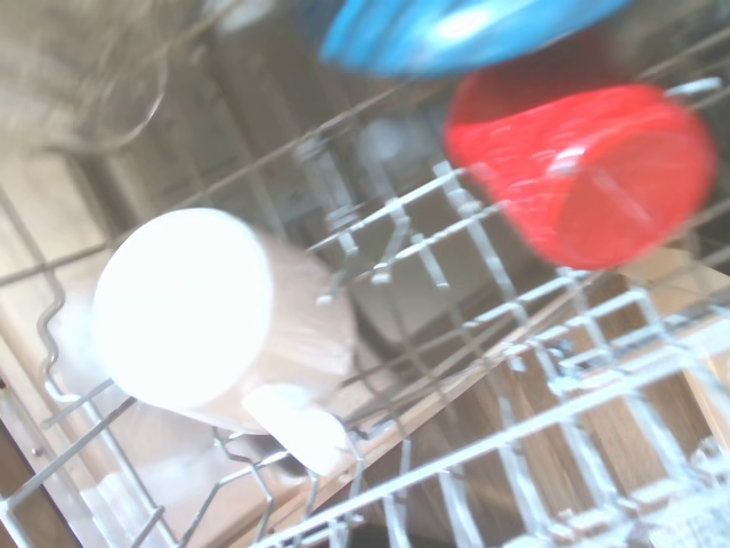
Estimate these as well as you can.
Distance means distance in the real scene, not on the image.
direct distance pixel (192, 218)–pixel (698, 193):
21.6 cm
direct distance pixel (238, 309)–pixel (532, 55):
16.7 cm
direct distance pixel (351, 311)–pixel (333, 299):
2.4 cm
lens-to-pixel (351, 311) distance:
35.7 cm
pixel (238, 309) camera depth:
28.9 cm
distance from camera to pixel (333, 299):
33.6 cm
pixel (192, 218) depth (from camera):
30.8 cm
